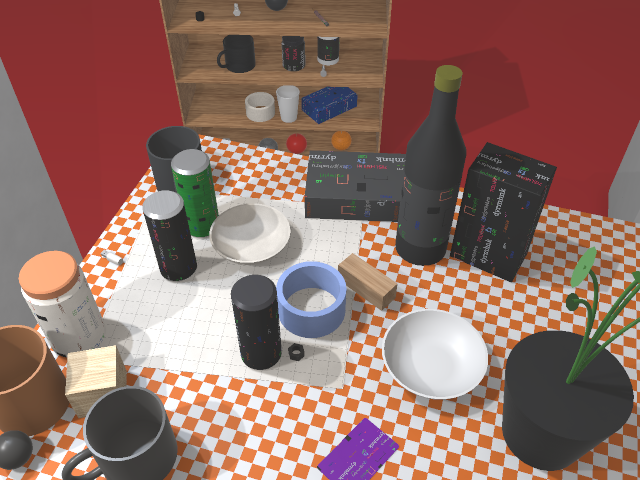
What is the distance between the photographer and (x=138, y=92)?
98.70 inches

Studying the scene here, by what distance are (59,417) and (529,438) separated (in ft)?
1.785

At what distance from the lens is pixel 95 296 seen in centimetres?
93.2

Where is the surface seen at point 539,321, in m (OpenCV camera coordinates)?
(0.296, 0.110, 0.901)

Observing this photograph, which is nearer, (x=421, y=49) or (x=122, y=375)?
(x=122, y=375)

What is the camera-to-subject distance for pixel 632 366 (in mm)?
854

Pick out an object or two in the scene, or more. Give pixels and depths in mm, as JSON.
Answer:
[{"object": "can", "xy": [196, 190], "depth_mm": 929}, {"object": "jar", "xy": [62, 302], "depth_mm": 779}]

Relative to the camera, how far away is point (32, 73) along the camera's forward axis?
2593 millimetres

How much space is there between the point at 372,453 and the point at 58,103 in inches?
83.09

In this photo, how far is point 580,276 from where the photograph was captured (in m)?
0.587

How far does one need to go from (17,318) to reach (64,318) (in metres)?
0.705

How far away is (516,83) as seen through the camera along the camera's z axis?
2538mm

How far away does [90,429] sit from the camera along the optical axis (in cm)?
72.9

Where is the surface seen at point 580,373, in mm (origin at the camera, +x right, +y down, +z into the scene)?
(277, 142, 712)

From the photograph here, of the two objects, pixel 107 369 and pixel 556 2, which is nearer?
pixel 107 369

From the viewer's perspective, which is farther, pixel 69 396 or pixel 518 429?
pixel 69 396

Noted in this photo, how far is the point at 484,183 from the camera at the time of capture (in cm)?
85.4

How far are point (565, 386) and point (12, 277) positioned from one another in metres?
1.112
